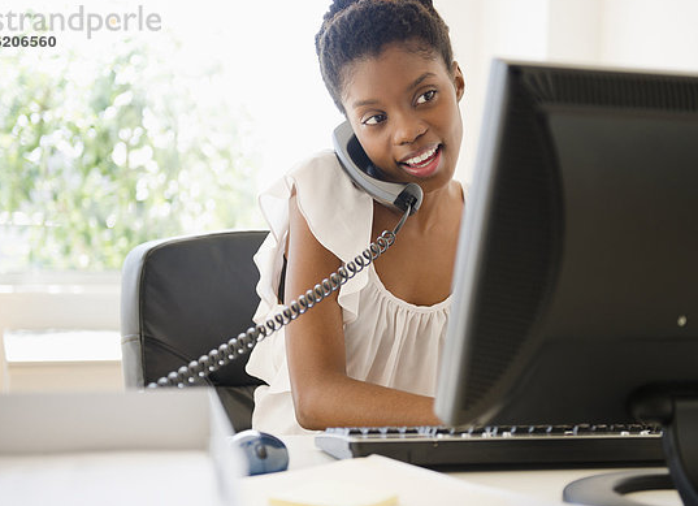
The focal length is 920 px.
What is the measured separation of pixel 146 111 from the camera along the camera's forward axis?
2.97 meters

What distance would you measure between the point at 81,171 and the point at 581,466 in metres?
2.28

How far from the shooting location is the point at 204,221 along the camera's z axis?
3050 millimetres

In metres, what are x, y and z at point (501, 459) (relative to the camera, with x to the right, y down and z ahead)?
(0.16, 0.22, 0.97)

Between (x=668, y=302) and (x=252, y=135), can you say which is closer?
(x=668, y=302)

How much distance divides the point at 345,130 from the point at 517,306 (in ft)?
2.82

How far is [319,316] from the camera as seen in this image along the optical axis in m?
1.43

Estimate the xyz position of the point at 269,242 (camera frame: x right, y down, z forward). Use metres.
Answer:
(-0.14, -0.02, 1.64)

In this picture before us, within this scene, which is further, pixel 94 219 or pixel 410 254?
pixel 94 219

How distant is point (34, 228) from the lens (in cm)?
296

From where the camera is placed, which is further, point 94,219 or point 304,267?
point 94,219

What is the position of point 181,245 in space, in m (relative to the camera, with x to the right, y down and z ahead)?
(-0.30, -0.01, 1.64)

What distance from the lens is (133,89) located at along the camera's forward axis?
2.96 meters

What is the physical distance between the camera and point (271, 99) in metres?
3.11

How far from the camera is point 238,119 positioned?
3.06 meters

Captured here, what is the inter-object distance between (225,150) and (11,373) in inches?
41.2

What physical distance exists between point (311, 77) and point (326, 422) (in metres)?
2.03

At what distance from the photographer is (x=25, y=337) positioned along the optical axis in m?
2.67

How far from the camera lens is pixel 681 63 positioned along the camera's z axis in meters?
2.52

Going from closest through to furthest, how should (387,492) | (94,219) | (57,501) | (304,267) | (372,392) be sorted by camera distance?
1. (57,501)
2. (387,492)
3. (372,392)
4. (304,267)
5. (94,219)

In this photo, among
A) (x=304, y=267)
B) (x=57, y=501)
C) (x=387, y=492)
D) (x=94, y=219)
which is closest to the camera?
(x=57, y=501)

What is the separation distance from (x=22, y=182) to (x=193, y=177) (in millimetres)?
530

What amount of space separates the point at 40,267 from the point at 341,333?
1848 mm
